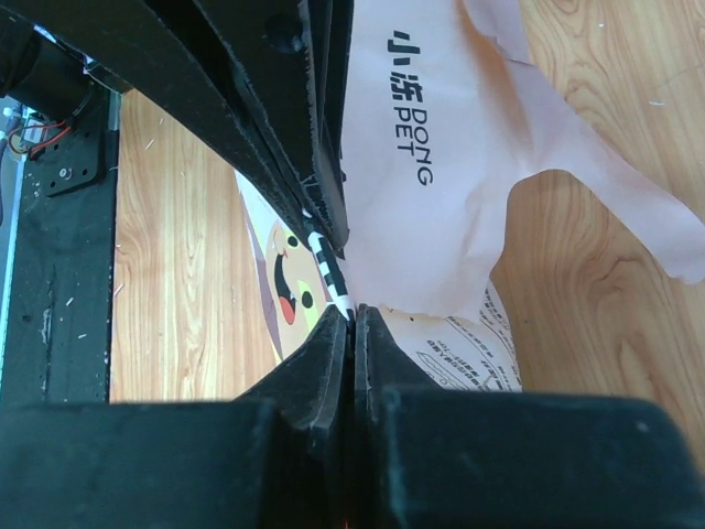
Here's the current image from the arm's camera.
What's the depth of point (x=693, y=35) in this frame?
272 mm
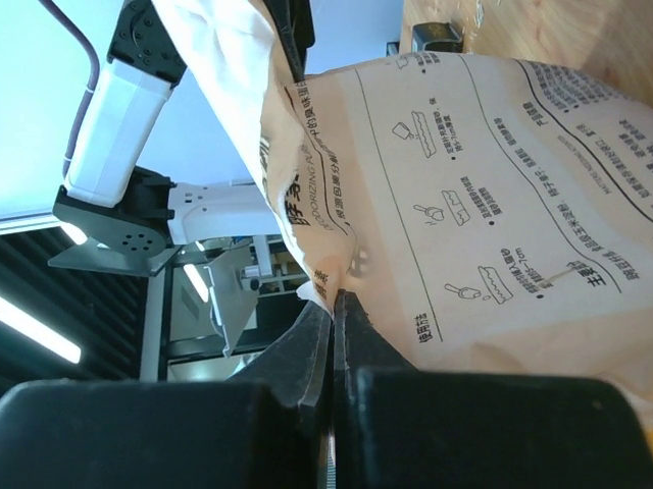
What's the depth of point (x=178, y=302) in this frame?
3953 mm
